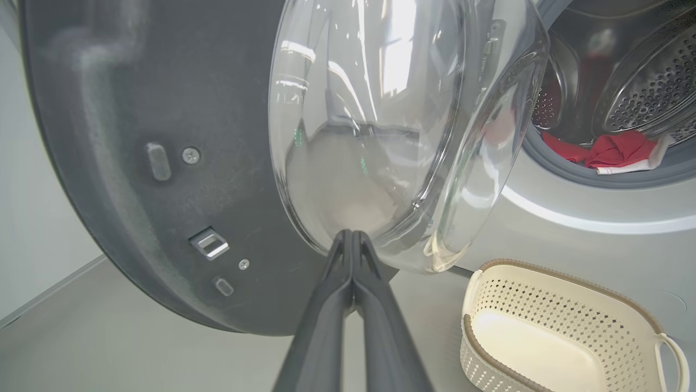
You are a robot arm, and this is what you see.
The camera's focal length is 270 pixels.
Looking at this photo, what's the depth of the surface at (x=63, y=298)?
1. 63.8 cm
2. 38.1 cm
1
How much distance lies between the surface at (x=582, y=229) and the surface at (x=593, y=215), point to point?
2.8 cm
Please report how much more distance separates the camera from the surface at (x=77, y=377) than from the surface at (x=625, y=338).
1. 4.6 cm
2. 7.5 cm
2
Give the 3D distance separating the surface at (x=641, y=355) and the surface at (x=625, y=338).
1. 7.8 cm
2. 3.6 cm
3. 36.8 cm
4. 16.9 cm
2
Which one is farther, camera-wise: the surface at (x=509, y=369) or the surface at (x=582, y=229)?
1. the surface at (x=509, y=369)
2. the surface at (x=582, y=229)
2
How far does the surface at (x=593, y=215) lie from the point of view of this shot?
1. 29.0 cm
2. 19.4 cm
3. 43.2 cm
3
